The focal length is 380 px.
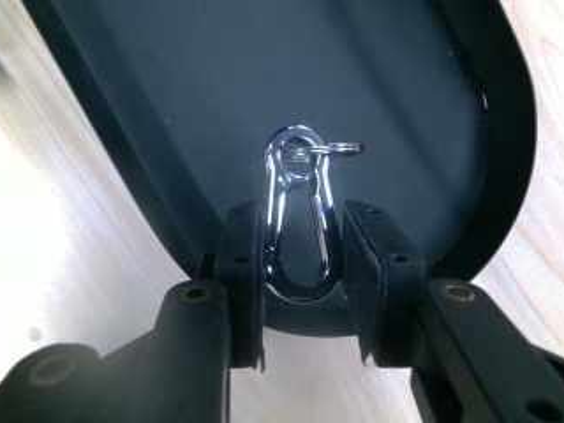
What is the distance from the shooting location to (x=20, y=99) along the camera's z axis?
167 millimetres

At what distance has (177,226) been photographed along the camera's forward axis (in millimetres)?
172

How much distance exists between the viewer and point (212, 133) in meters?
0.17

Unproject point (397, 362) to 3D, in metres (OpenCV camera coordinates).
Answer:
(0.024, 0.031, 0.079)

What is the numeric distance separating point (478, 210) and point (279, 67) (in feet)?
0.36

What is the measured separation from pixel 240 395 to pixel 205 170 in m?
0.11

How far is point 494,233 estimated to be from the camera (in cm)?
15.4

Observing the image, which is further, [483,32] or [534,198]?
[534,198]

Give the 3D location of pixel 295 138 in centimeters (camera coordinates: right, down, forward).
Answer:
(0.4, -2.1, 11.0)

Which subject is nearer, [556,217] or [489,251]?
[489,251]

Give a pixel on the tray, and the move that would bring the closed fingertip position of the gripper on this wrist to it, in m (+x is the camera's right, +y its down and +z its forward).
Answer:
(462, 80), offset (0.075, -0.065, 0.059)

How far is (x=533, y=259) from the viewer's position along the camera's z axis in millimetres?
183

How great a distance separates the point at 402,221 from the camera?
0.18 m

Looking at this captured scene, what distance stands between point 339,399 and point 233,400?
0.163 feet

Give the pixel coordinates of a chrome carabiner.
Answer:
[298, 219]

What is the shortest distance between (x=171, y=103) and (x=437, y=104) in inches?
4.67

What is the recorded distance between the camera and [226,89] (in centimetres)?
16.9

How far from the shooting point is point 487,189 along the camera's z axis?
171 mm
